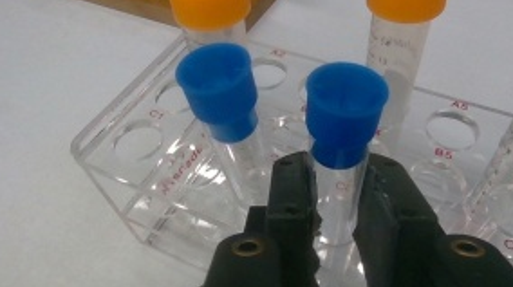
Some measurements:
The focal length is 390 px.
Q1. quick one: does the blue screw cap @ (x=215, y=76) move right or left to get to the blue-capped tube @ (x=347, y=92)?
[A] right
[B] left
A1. A

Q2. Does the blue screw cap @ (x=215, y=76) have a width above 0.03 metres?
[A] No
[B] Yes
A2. A

